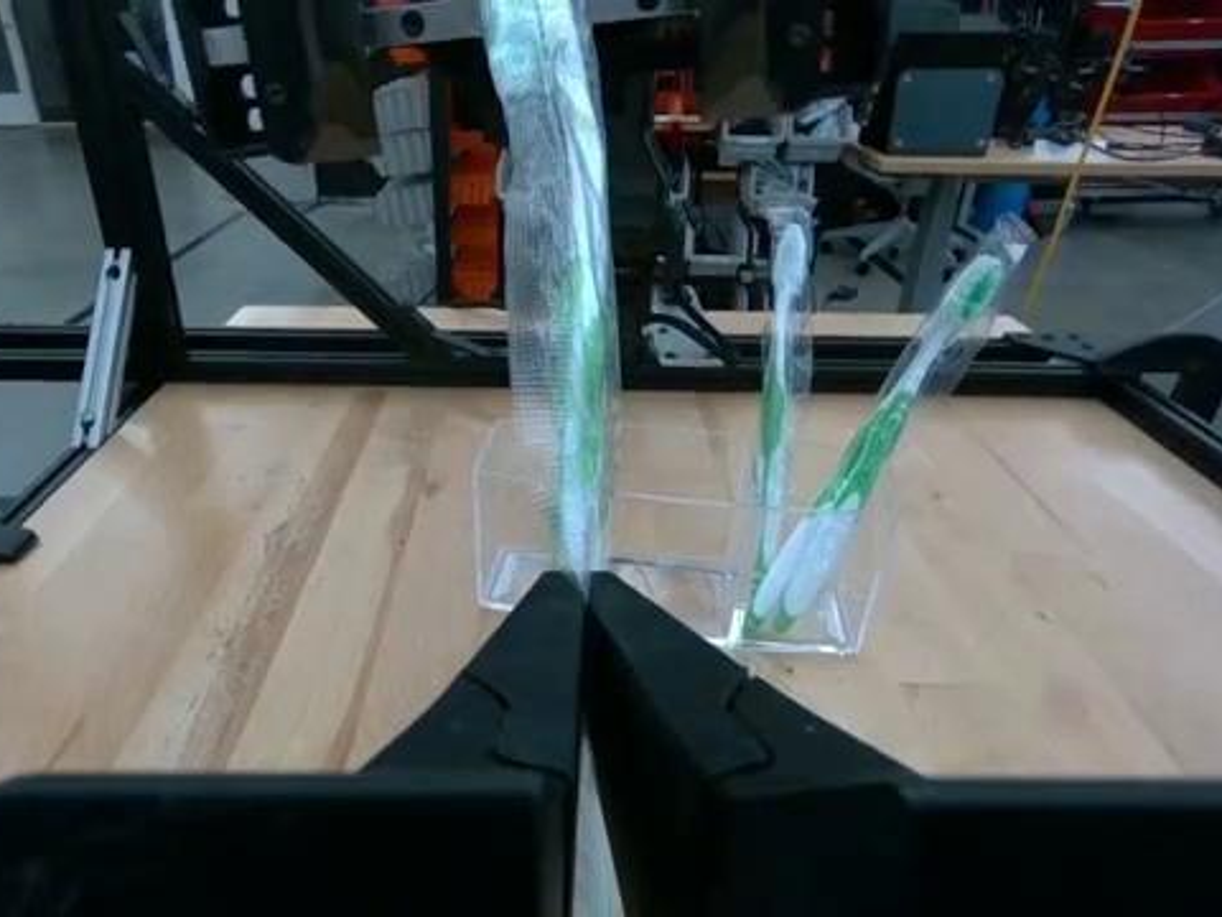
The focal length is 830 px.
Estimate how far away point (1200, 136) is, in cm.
209.3
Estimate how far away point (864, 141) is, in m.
2.009
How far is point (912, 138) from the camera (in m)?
1.925
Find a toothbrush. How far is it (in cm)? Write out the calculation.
Position in the image: (800, 574)
Edges: (767, 626), (995, 261)
Apparent size = sqrt((995 - 767)**2 + (626 - 261)**2) = 430 px
Actual size ~ 18.0 cm
Distance from the camera = focal length * actual size / apparent size = 830 * 18.0 / 430 = 34.7 cm
